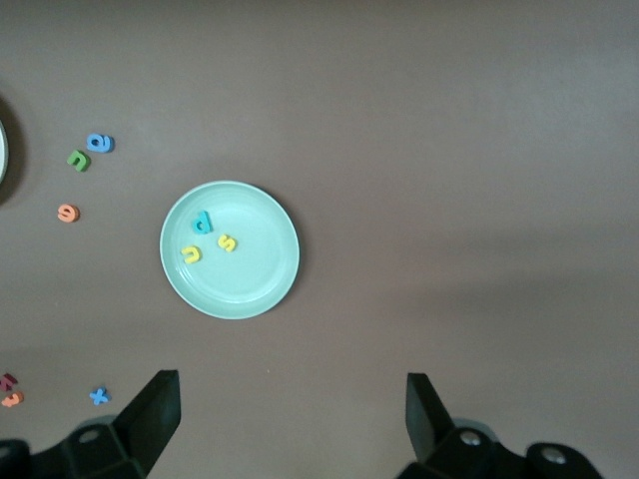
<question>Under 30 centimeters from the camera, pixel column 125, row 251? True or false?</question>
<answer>false</answer>
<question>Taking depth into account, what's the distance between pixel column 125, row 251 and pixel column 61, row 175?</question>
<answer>14.3 centimeters</answer>
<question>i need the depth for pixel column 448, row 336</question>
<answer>57.5 centimeters</answer>
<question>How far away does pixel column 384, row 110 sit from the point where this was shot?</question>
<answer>52.6 centimeters</answer>
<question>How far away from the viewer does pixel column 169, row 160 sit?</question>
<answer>55.1 centimeters</answer>
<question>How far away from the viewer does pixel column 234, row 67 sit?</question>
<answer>52.5 centimeters</answer>
